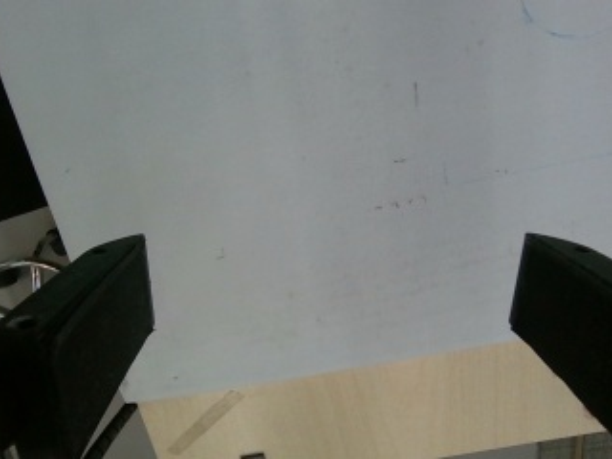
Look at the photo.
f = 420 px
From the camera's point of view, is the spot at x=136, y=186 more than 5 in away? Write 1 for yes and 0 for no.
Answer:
1
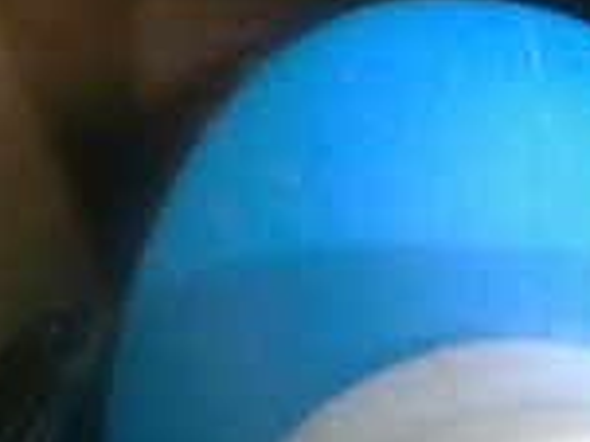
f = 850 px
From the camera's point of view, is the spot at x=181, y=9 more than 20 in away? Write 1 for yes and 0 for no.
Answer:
0
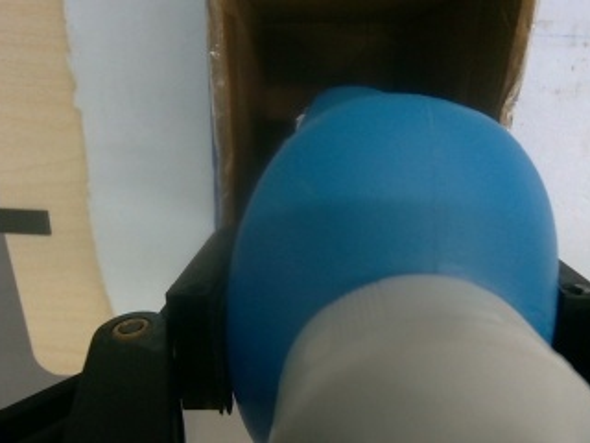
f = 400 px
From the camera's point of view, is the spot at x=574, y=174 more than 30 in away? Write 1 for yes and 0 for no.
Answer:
0
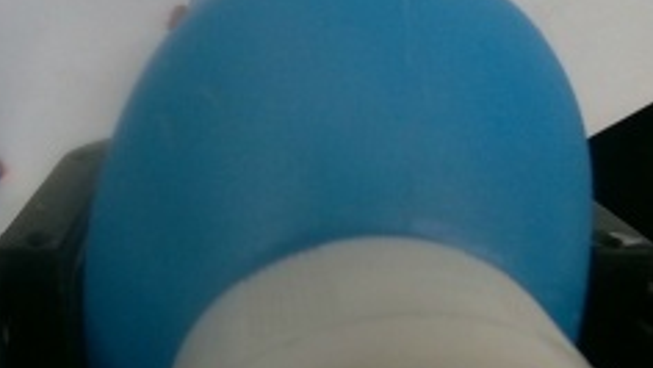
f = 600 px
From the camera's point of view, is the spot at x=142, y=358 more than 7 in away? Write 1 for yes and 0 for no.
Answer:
0
